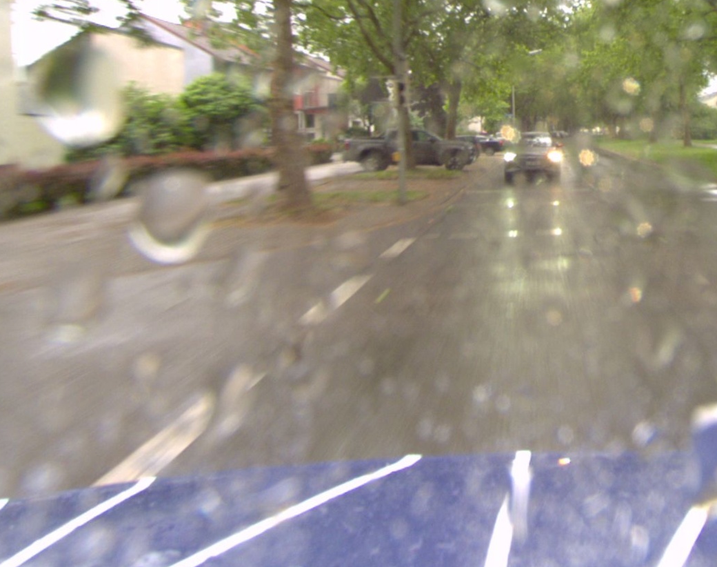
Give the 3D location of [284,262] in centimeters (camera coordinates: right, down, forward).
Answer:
(-94, -35, 981)

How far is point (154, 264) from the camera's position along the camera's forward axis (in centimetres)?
1050

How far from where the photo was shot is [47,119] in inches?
1000

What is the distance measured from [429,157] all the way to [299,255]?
15651mm

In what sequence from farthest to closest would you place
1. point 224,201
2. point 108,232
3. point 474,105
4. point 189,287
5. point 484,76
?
point 474,105, point 484,76, point 224,201, point 108,232, point 189,287

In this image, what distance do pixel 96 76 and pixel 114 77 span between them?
91 cm

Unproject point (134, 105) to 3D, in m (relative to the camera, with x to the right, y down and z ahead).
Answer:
(-8.50, -7.21, 27.15)

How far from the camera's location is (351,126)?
4845cm

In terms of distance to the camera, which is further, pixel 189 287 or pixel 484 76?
pixel 484 76

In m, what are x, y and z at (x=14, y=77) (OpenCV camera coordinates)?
(-11.06, -7.08, 23.68)

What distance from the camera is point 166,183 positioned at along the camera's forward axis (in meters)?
20.7

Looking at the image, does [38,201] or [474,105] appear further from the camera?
[474,105]

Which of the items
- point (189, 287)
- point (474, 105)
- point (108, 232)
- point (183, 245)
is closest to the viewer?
point (189, 287)

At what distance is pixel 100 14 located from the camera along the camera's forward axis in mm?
14348

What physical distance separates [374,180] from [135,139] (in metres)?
10.4

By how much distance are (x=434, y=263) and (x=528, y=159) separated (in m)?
12.5

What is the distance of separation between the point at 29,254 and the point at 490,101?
38399 millimetres

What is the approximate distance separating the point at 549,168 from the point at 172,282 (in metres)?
14.4

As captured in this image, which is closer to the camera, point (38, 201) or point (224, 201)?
point (38, 201)

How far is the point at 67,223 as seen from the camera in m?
15.1

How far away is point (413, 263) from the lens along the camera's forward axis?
863 cm

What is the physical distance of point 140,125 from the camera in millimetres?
26926

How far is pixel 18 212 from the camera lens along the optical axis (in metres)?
15.4
